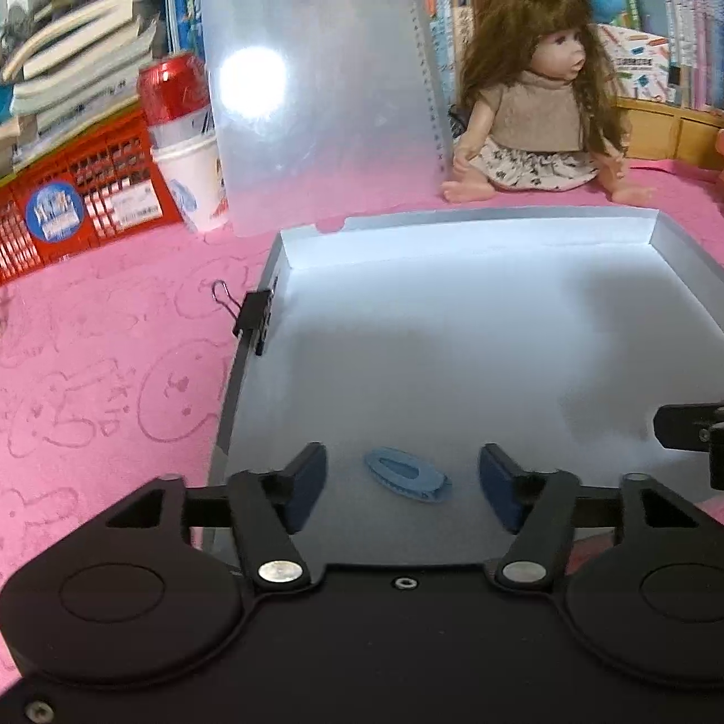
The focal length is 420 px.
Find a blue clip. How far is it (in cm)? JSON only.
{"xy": [409, 476], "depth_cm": 16.6}
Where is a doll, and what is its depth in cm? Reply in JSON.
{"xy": [545, 126], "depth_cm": 35.9}
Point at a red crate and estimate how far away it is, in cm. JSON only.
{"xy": [108, 159], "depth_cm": 34.1}
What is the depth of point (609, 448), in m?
0.178
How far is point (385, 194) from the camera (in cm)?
37.6
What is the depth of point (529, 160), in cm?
38.7
